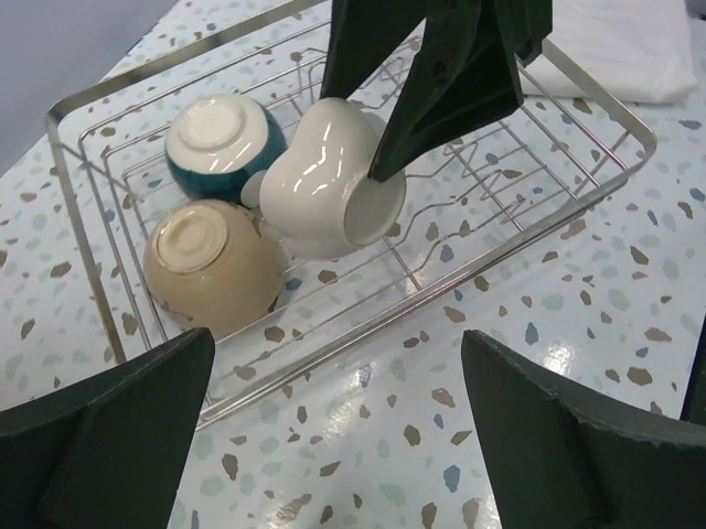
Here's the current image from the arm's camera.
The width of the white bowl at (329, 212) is 0.075 meters.
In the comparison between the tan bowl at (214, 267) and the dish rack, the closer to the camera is the tan bowl.
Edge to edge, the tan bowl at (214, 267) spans 0.109 meters.
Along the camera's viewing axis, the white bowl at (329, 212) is 0.225 meters out.
